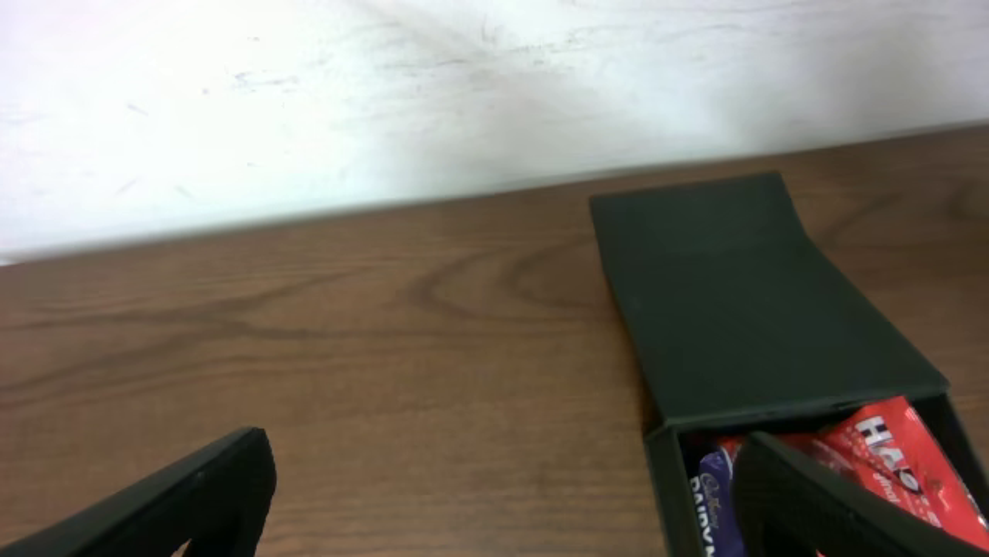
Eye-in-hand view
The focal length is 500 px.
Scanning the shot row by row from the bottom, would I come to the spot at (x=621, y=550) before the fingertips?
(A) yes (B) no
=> (A)
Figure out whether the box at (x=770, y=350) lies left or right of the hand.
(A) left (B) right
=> (B)
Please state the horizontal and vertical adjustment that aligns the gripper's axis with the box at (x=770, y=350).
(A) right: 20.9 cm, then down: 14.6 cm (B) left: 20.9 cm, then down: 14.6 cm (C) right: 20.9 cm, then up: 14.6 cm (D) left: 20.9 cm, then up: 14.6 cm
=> (A)
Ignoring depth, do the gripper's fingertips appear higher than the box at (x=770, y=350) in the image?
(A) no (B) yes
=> (A)
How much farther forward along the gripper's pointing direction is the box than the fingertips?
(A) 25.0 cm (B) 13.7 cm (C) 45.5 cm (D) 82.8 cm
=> (A)
